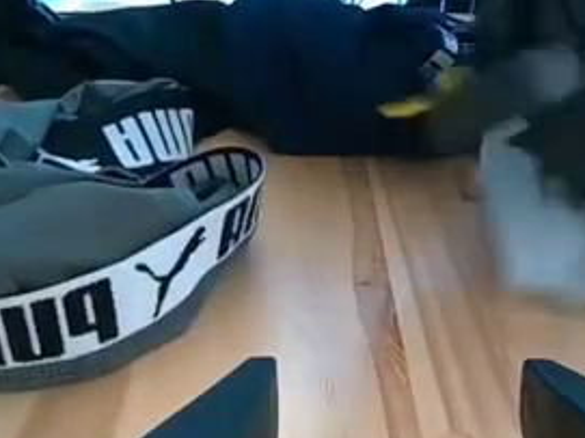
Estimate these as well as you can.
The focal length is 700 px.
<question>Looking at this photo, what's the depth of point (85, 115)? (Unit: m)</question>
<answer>The camera is 0.335 metres from point (85, 115).</answer>
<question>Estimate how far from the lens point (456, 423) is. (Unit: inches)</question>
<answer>I'd estimate 8.8 inches.</answer>
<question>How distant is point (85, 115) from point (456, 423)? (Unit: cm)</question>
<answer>21.9 centimetres or so.</answer>
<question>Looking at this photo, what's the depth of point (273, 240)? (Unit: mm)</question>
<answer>Depth: 326 millimetres.</answer>
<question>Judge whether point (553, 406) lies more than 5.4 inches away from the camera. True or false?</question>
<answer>False</answer>
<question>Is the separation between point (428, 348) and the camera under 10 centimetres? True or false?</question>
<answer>False</answer>
